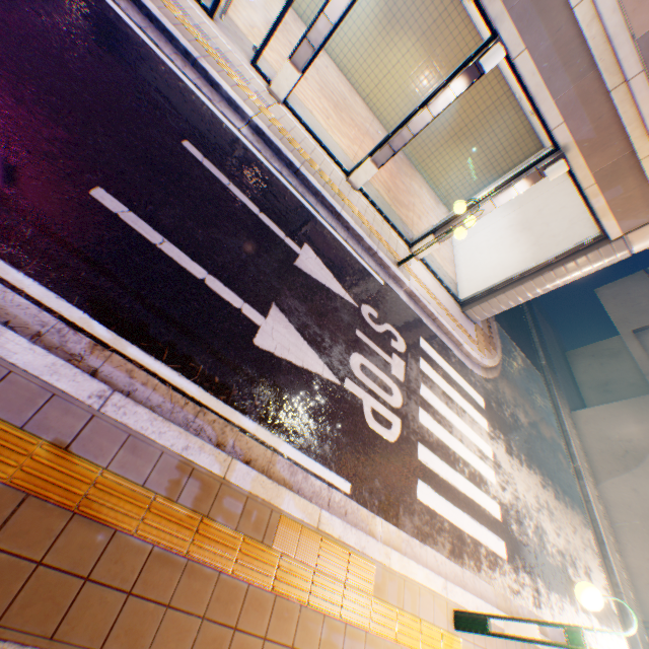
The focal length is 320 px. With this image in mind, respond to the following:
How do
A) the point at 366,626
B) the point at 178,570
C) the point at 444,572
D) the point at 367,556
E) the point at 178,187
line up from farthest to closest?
the point at 444,572, the point at 178,187, the point at 367,556, the point at 366,626, the point at 178,570

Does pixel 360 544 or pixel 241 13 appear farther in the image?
pixel 241 13

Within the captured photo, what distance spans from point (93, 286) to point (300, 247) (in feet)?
12.5

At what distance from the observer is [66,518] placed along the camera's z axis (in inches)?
97.7

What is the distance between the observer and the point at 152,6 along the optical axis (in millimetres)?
6148

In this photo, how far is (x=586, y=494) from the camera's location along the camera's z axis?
12.5 m

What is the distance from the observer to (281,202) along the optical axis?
22.1 ft

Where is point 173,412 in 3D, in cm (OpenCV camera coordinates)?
(-164, 95, 353)

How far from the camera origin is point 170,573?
9.10ft

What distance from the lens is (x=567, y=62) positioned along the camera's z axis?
6.52 m

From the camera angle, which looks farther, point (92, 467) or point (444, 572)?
point (444, 572)

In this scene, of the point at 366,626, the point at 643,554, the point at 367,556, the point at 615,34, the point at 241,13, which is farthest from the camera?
the point at 643,554

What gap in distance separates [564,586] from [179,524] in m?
10.3

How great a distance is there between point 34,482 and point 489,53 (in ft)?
31.0

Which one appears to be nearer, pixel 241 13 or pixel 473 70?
pixel 473 70

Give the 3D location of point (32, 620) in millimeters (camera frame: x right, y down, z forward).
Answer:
(-1950, 1977, 2170)

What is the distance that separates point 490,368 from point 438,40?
40.4 ft

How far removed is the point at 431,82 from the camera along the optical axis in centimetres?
1303

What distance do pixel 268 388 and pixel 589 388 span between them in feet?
78.6

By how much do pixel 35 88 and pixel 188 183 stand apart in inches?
76.1

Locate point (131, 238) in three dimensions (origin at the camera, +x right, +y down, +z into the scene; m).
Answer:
(-2.42, -1.07, 4.07)

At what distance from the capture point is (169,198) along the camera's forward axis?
4.76 meters

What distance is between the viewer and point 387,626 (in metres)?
3.99
